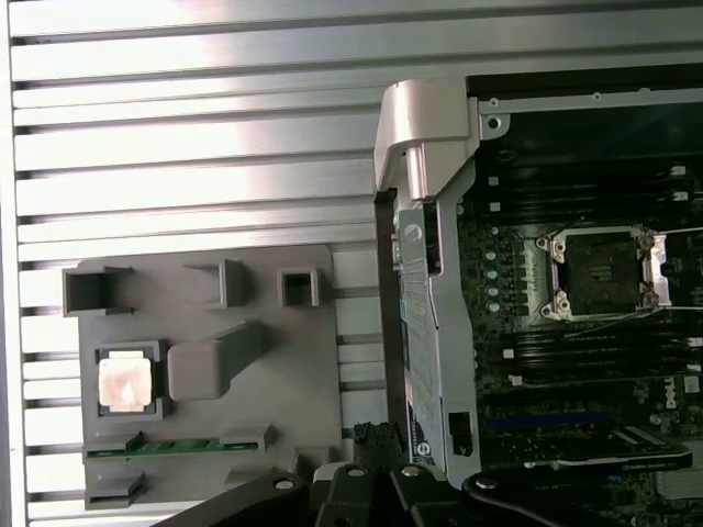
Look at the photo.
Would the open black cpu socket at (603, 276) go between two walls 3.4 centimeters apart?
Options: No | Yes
No
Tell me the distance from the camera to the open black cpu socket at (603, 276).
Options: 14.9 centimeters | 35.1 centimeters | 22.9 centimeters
35.1 centimeters
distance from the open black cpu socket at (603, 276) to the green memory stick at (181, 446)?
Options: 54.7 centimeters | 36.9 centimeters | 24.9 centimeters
36.9 centimeters
